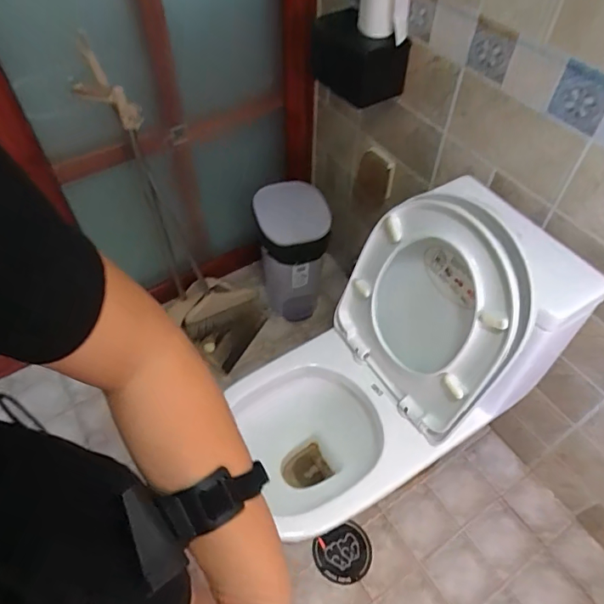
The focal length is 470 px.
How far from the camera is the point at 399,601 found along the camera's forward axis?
1145 millimetres

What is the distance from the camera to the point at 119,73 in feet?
3.430

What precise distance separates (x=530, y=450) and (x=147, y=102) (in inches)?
52.45

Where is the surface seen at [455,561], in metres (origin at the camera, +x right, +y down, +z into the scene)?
(0.385, 0.648, 1.186)

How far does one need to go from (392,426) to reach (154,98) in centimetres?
93.6

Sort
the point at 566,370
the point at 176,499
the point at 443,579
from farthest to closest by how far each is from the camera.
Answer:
the point at 443,579
the point at 566,370
the point at 176,499

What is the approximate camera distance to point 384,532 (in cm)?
123.2

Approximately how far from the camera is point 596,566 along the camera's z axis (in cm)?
117.6

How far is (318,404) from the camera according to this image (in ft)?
3.805

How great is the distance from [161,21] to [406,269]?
744 millimetres

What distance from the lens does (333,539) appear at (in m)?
1.207

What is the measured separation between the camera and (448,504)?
125.7cm

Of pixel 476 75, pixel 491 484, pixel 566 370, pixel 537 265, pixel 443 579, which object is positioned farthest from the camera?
pixel 491 484

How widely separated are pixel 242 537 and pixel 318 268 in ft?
4.343

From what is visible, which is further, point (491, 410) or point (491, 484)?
point (491, 484)

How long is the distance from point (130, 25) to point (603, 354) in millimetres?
1179

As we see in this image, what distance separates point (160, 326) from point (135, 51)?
3.022 ft

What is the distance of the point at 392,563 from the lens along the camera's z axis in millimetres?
1197

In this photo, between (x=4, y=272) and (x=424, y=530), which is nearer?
(x=4, y=272)

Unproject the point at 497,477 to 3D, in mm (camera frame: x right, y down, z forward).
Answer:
(537, 484, 1305)

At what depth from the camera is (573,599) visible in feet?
3.746

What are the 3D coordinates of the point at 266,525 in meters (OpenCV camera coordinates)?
(-0.028, 0.173, 0.366)

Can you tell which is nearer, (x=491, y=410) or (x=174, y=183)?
(x=491, y=410)
